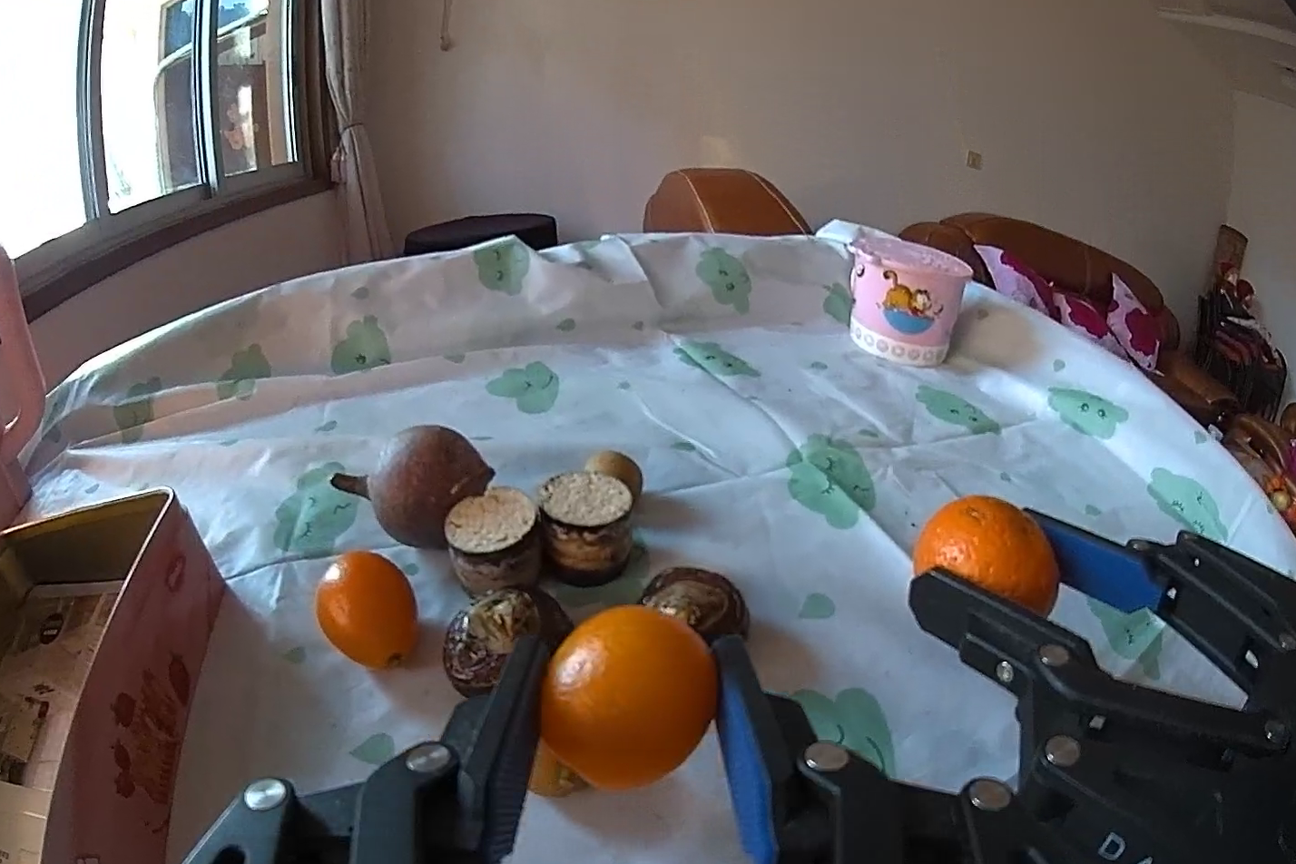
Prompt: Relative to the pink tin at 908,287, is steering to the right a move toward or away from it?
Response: toward

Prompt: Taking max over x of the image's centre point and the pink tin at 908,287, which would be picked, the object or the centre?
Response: the object

